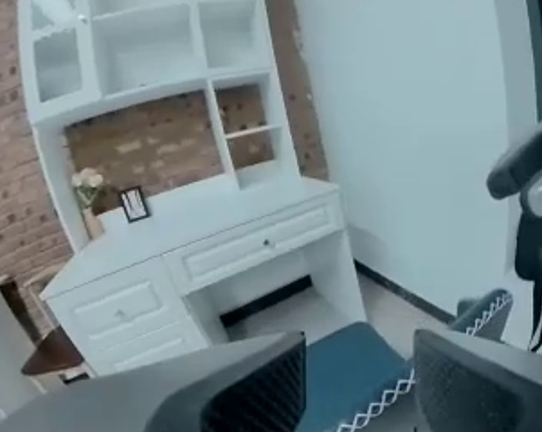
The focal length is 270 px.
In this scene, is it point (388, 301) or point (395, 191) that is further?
point (388, 301)

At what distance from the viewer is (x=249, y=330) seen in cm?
156.3

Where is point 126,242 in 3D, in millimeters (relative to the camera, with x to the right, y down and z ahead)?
(-541, 98, 1029)

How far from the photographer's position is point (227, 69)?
108.4 cm

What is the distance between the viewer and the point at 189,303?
893 millimetres

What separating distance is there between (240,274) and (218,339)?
0.488m

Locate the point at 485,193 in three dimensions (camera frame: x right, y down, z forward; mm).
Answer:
(657, -67, 666)

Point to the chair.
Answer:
(335,377)

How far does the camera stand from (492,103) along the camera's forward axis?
1.779 feet

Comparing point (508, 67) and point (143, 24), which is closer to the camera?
point (508, 67)

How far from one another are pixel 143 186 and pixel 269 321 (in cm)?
99.3

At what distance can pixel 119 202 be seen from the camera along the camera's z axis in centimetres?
128.3

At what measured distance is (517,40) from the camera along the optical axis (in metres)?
0.471

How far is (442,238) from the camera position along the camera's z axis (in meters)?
0.918

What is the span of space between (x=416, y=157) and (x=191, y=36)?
1096 mm

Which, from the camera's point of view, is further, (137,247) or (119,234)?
(119,234)

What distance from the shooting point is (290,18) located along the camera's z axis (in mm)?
1396

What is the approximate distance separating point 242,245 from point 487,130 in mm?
836

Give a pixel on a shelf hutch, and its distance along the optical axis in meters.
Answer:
[198, 258], 0.861 meters
